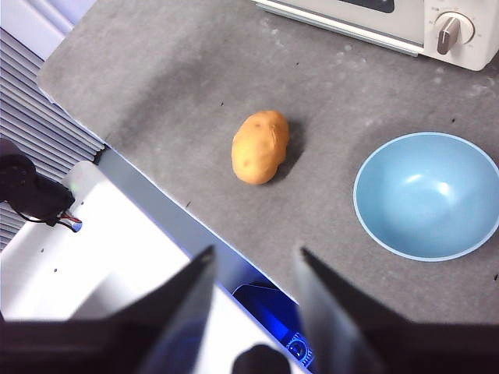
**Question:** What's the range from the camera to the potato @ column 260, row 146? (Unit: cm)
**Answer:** ~40.0 cm

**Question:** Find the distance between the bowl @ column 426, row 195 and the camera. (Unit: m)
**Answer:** ~0.361 m

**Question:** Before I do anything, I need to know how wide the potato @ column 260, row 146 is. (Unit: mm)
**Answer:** ~66 mm

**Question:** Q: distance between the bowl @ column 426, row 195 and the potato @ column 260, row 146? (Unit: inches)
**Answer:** ~7.2 in

